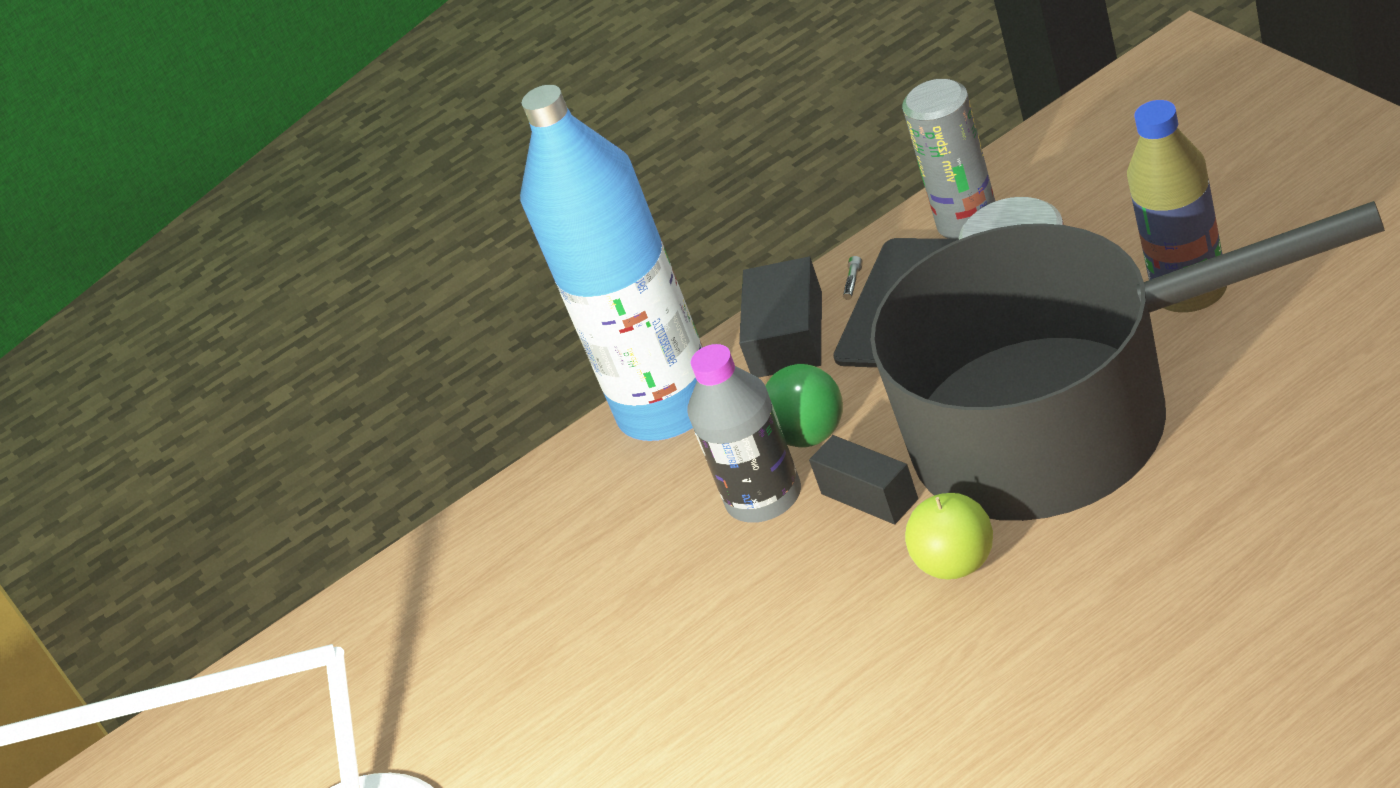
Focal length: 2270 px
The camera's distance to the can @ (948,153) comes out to 183 centimetres.
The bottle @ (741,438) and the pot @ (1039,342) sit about 27 centimetres from each other.
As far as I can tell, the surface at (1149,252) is 173 centimetres from the camera.
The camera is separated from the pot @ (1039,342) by 177 centimetres.
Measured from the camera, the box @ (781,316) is 183 centimetres away.
